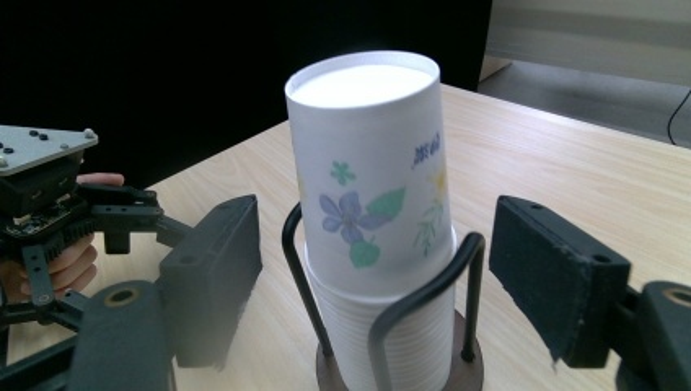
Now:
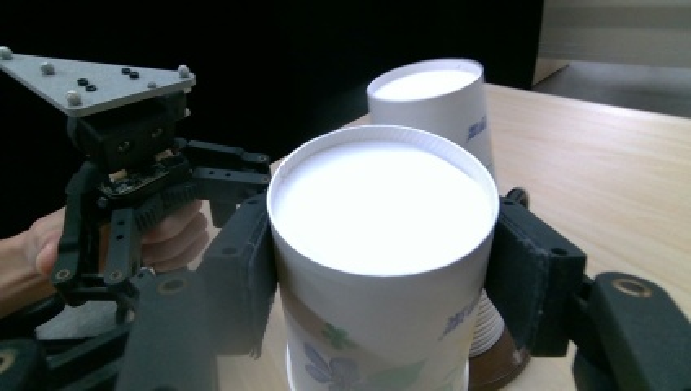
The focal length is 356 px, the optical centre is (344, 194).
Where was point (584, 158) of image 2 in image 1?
[530, 170]
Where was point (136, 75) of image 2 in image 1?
moved
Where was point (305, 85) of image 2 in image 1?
[247, 71]
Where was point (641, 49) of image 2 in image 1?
[575, 55]
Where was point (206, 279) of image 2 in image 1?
on the gripper
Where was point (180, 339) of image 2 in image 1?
on the gripper
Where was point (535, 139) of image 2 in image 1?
[483, 146]
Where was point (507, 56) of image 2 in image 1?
[456, 52]
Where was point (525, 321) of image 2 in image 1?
on the gripper
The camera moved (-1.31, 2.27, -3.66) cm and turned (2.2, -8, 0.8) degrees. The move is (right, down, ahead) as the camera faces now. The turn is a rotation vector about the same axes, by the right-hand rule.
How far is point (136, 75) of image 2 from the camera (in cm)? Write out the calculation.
In image 1: it moved, so can't triangulate
Depth ≈ 17.5 cm
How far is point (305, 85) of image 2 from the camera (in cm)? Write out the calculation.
In image 1: (247, 71)
Lens distortion: small
Corrected for the turn = (247, 71) rotated by (-2.2, 8, -0.8) degrees = (298, 90)
Shift in x = 298 - 305 = -7 px, too small to triangulate
Depth ≈ 86.1 cm
